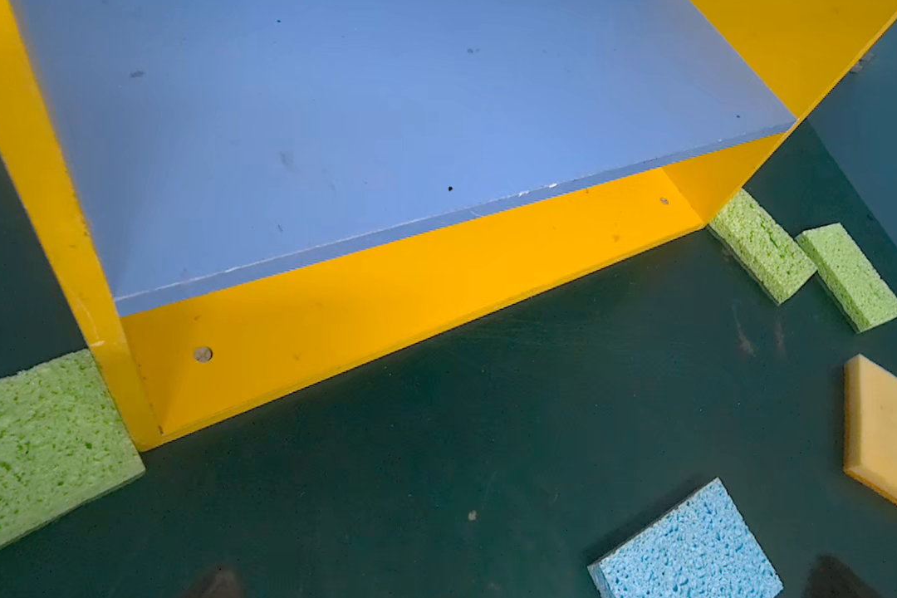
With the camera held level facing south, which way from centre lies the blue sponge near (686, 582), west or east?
west

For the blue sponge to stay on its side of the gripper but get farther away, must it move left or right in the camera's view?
right

